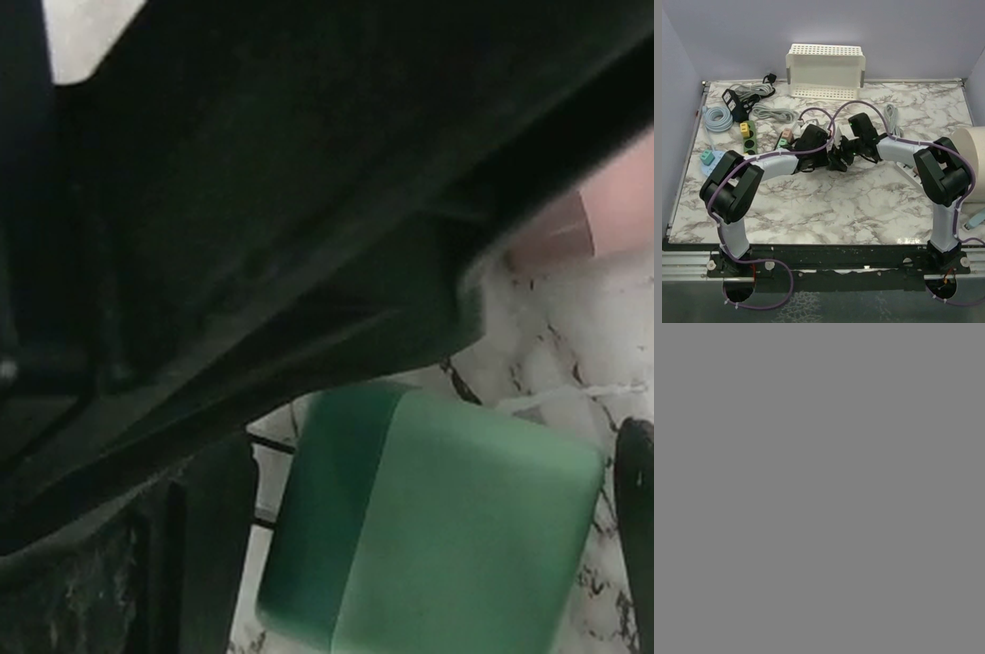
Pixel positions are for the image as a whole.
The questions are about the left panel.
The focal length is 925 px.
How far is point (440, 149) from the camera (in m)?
0.039
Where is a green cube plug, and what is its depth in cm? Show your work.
Pixel: (432, 541)
Edges: (284, 494), (575, 582)
Size in the image = sqrt((575 - 284)^2 + (582 - 494)^2) = 304 px
Real size ≈ 4.5 cm
Distance = focal length * real size / size in the image = 925 * 4.5 / 304 = 13.7 cm
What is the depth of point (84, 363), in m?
0.053
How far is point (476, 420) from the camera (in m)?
0.135
